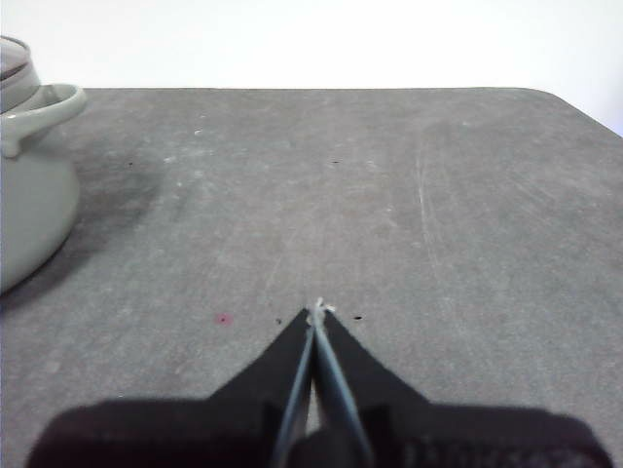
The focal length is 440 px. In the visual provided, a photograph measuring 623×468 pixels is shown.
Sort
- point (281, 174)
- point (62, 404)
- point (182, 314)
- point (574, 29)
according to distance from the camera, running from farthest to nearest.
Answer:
1. point (574, 29)
2. point (281, 174)
3. point (182, 314)
4. point (62, 404)

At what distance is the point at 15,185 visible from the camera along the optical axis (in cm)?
27.3

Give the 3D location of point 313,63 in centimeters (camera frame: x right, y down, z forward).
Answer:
(-0.8, -26.6, 69.3)

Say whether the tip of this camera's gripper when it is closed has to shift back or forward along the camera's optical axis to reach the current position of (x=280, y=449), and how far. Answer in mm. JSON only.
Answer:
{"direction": "back", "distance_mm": 48}

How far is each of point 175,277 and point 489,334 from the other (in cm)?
21.8

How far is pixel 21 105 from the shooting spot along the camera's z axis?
273 millimetres

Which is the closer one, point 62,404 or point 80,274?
point 62,404

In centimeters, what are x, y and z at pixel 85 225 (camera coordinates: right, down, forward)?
(-19.9, -0.6, 37.5)

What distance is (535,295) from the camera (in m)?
0.308

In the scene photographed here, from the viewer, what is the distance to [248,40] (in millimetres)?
670

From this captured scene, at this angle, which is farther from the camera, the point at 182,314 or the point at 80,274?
the point at 80,274

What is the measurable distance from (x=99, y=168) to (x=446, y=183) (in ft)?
1.192

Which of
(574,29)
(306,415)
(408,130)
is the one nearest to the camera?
(306,415)

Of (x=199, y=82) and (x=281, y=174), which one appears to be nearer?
(x=281, y=174)

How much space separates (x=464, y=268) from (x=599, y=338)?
0.095m

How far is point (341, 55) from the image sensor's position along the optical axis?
0.686m

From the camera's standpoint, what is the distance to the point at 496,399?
239 mm

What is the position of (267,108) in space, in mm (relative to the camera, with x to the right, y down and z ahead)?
(-76, -180, 639)

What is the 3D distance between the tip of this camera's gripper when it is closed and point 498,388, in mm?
167

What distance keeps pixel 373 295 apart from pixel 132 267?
18.0cm

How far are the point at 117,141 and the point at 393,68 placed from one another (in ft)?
1.401

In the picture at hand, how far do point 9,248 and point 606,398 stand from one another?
36.1 cm

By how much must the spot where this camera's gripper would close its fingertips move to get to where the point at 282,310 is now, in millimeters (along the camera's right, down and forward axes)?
(-25, 23, 171)

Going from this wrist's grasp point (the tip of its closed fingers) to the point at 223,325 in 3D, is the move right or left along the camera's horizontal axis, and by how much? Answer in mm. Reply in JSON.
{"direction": "left", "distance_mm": 62}

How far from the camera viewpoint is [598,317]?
0.956ft

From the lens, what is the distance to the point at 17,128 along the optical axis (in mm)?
255

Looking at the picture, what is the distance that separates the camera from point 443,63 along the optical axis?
0.696 metres
